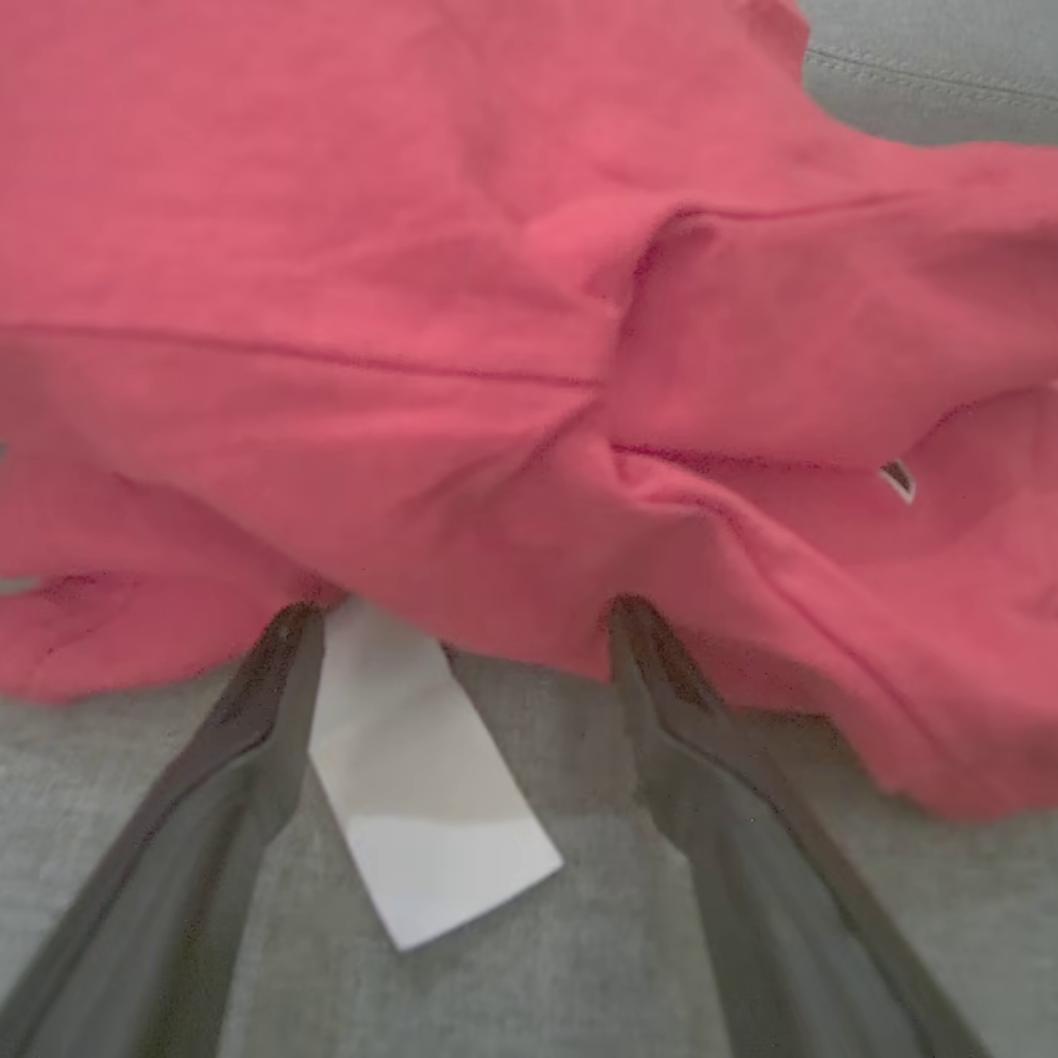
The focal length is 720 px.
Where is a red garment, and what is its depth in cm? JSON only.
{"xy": [434, 324], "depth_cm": 7.4}
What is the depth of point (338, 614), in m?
0.12
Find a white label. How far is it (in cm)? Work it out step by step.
Pixel: (426, 785)
Endpoints: (330, 806), (482, 720)
Apparent span = sqrt((482 - 330)^2 + (806 - 720)^2) = 175 px
Physical span: about 2.6 cm
Distance = focal length * physical span / apparent span = 720 * 2.6 / 175 = 10.7 cm
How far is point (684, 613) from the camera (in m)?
0.09
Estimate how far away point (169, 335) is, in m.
0.07
